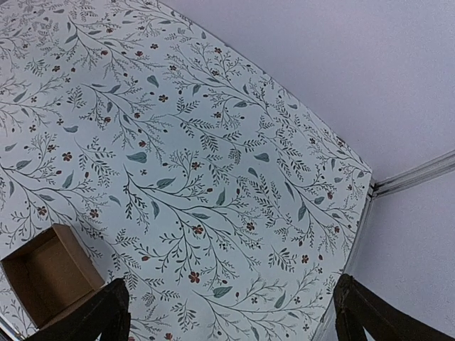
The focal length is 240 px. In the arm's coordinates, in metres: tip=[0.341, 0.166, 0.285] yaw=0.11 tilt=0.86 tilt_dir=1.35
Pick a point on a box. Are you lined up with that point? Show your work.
Box: pixel (52, 277)
Where the gripper would land if lowered vertically: (167, 267)
Offset right in the image ~ -0.178 m
Offset up in the image ~ -0.032 m
Image right, in the arm's axes = (cos(yaw), sin(yaw)) = (cos(0.11), sin(0.11)) = (0.994, 0.110)
Image up, in the arm's axes = (-sin(yaw), cos(yaw)) = (-0.110, 0.994)
Move = offset right * image right + offset up * image up = -0.178 * (0.994, 0.110) + (-0.032) * (-0.110, 0.994) = (-0.173, -0.051) m
New position = tip + move = (0.341, 0.166) + (-0.173, -0.051) = (0.168, 0.115) m
Distance to move = sqrt((-0.173)**2 + (-0.051)**2) = 0.180 m
Lined up (within 0.02 m)? 0.180 >= 0.02, so no
